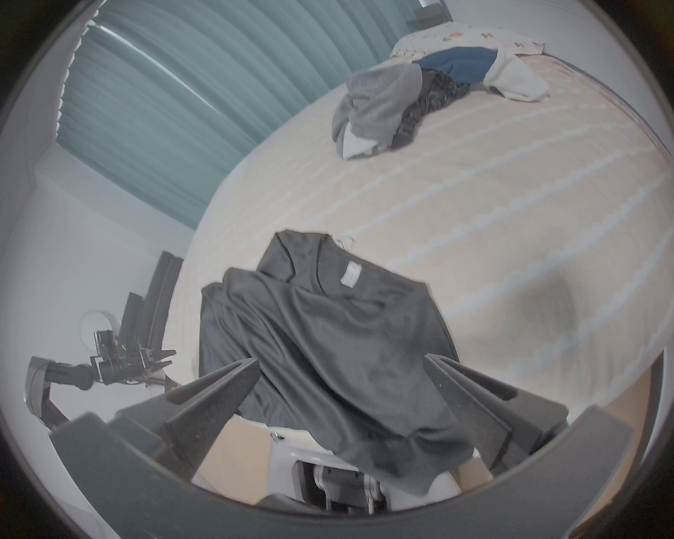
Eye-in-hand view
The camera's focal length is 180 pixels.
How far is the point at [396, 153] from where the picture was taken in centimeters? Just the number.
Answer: 29.1
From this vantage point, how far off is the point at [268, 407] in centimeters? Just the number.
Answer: 23.2
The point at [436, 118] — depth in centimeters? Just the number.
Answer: 27.3
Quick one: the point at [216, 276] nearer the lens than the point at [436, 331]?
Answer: no
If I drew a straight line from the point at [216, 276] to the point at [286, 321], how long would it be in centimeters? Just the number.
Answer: 40.5
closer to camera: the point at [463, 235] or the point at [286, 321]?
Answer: point at [463, 235]
